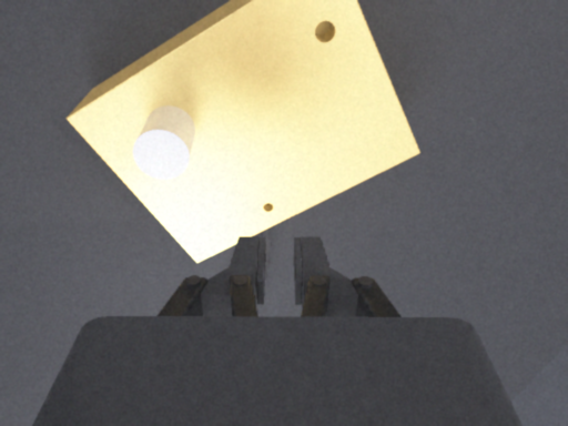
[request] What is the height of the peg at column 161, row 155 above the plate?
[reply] around 29 millimetres
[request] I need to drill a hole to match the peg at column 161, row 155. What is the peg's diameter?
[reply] around 24 millimetres
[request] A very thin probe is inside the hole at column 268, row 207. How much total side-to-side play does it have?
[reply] around 6 millimetres
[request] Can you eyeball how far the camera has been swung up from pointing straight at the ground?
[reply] around 34°
